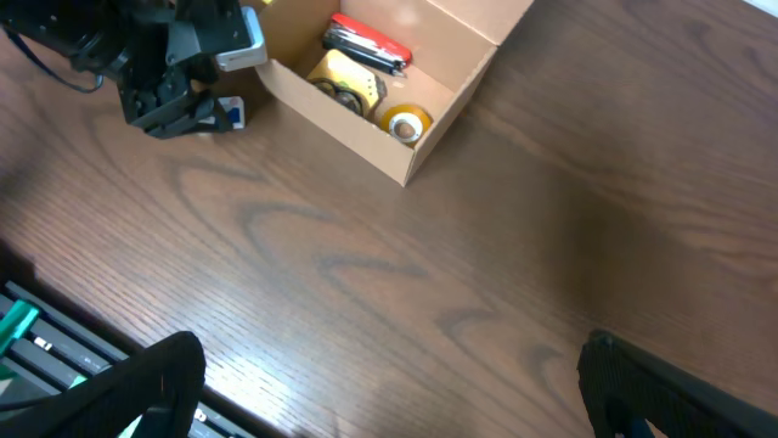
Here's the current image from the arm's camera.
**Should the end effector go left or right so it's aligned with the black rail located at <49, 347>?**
left

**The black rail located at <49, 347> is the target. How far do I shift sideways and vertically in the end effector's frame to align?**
left by 0.307 m and down by 0.184 m

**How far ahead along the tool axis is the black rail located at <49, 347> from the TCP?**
0.200 m

